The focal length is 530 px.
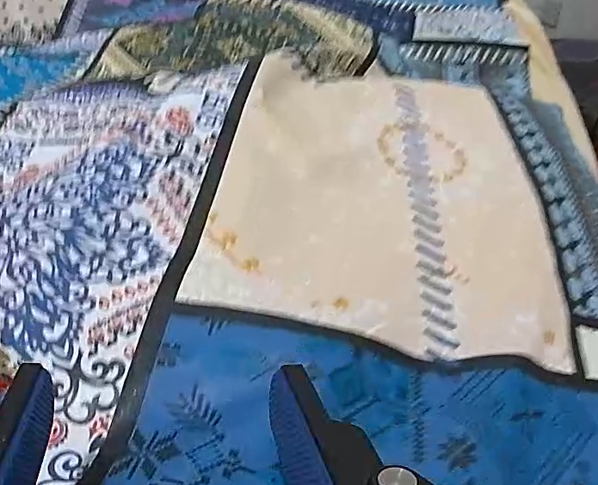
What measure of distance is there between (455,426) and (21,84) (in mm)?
401

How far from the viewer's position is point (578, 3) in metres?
1.414

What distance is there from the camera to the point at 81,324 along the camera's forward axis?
170 millimetres

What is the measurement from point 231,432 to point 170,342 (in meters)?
0.039

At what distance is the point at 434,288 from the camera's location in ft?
0.718

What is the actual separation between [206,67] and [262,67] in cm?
12.3

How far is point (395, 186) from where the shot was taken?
27.2cm

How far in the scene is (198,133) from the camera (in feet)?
0.825

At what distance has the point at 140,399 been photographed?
6.07 inches

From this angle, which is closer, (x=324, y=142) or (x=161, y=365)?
(x=161, y=365)

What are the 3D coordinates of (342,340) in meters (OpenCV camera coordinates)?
(0.015, 0.033, 0.180)

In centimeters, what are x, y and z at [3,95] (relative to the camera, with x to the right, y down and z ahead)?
(-22.1, -11.7, 35.2)

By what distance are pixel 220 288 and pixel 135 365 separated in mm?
44

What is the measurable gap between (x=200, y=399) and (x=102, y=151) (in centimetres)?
13.0

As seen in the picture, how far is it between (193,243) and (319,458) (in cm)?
13.7

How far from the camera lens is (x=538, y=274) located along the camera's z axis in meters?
0.226

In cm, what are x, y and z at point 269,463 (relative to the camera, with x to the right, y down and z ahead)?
(-0.6, 6.2, 14.1)

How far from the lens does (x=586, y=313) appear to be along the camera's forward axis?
21.5cm

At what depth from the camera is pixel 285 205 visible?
240 millimetres

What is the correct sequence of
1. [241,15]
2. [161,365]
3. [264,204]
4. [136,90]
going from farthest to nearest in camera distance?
[241,15], [136,90], [264,204], [161,365]

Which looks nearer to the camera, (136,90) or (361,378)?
(361,378)

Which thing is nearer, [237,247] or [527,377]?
[527,377]

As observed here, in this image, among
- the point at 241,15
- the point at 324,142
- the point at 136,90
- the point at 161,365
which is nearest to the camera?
the point at 161,365
